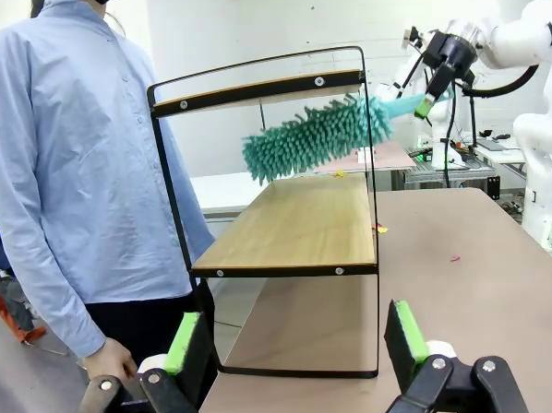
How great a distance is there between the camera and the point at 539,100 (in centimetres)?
270.1

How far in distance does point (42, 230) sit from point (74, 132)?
0.535 ft

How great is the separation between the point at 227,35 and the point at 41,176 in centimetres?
299.0

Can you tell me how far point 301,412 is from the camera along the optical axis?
1.068ft

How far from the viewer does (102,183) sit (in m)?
0.498

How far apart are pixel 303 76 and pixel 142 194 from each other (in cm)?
40.0

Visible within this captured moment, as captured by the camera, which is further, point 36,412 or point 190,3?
point 190,3

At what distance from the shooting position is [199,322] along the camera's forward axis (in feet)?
0.425

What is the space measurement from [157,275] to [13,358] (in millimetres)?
1995

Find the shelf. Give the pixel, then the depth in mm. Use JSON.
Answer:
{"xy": [298, 218], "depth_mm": 464}

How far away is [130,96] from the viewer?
1.875 ft

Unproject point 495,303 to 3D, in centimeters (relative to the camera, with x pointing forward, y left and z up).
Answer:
(43.4, -34.9, -15.0)

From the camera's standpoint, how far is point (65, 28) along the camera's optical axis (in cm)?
44.1

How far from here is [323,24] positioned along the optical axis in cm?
303.3

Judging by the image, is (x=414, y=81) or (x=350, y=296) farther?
(x=414, y=81)

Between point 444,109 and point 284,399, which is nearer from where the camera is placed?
point 284,399

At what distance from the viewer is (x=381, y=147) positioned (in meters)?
2.323

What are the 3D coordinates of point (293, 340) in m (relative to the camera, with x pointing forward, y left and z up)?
(0.455, -0.025, -0.194)
